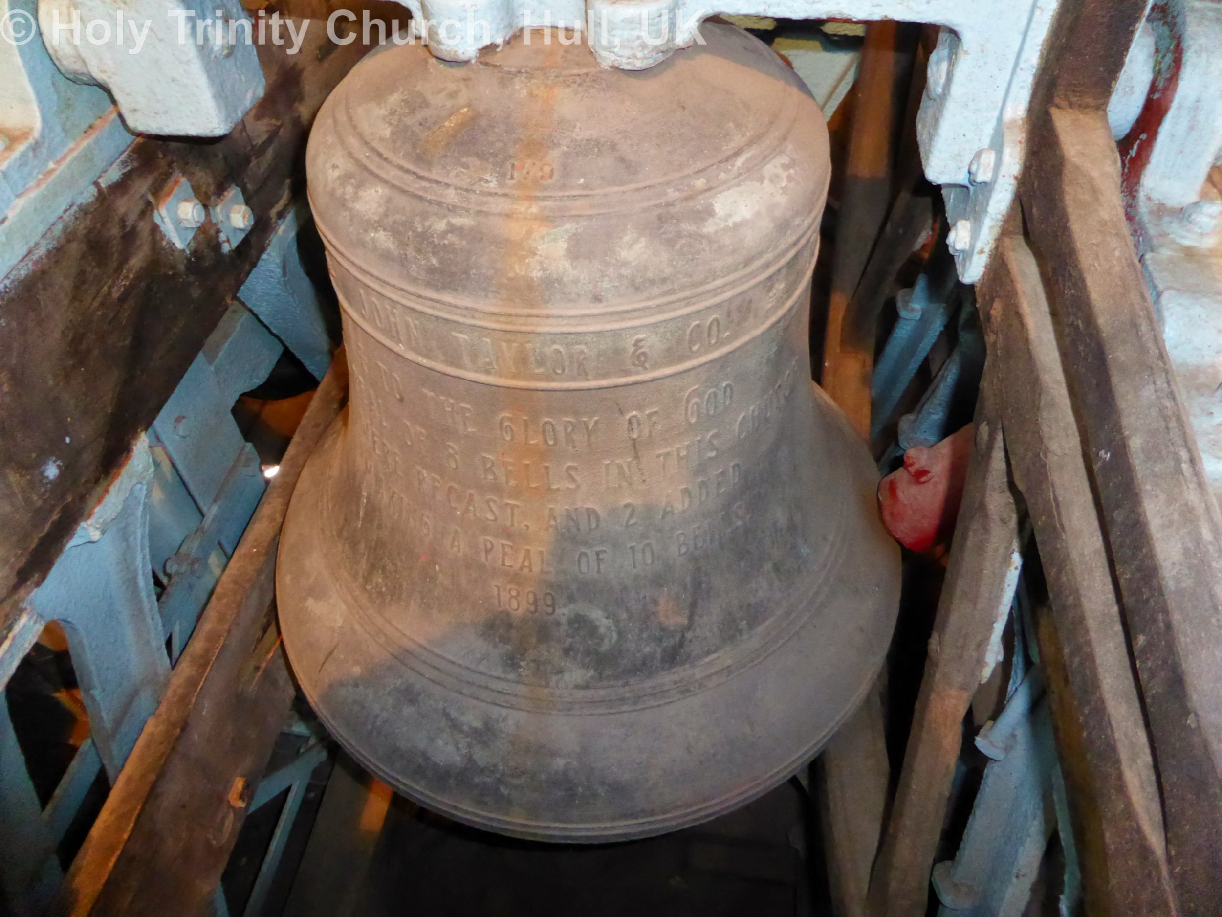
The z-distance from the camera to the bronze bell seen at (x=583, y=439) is 1502 mm.
